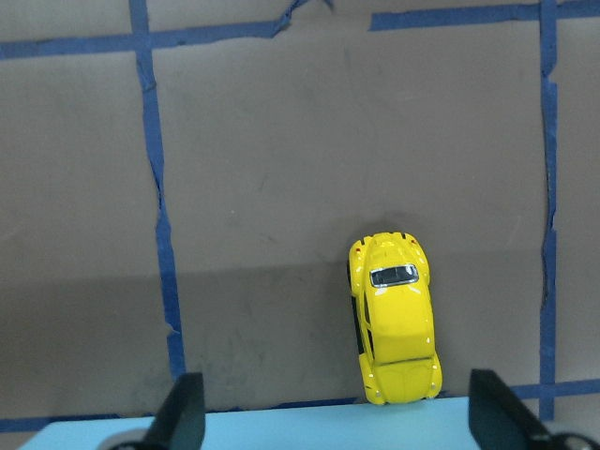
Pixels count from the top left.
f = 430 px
(1) For a two-finger grasp, how wide is the car at x=388, y=266, in mm? Tell me briefly.
Solution: Probably around 47 mm.
(2) Along its longest axis, how long is the car at x=388, y=266, in mm? Answer in a sentence.
Solution: I'd say 104 mm.
(3) Along the viewing direction, how far away is the car at x=388, y=266, in mm? Tell me briefly.
Solution: Somewhere near 246 mm.
